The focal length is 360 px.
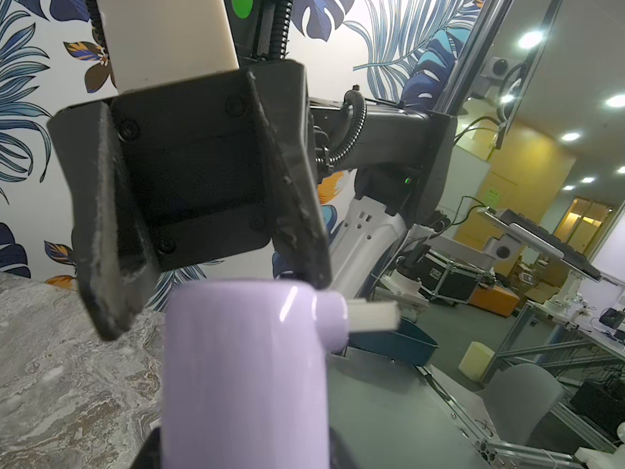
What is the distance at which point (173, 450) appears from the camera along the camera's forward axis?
0.065m

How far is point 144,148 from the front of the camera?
12.8 cm

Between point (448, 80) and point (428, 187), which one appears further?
point (448, 80)

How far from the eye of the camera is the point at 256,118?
122mm

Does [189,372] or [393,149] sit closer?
[189,372]

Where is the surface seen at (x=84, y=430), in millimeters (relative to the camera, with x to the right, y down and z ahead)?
(-261, 209, 367)

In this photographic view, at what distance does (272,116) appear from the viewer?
115 millimetres

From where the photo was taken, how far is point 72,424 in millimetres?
366

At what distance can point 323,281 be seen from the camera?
97 mm

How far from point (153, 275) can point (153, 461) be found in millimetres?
69

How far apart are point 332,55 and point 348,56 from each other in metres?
0.030

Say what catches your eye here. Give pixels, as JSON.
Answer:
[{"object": "plug", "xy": [370, 315]}]

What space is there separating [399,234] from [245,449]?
419 millimetres

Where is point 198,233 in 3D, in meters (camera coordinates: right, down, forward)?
(-0.049, -0.001, 0.146)

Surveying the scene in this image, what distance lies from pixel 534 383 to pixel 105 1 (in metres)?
1.318

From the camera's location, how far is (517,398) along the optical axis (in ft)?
3.794

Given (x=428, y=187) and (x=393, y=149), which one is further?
(x=428, y=187)

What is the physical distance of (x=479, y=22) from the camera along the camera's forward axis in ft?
2.317
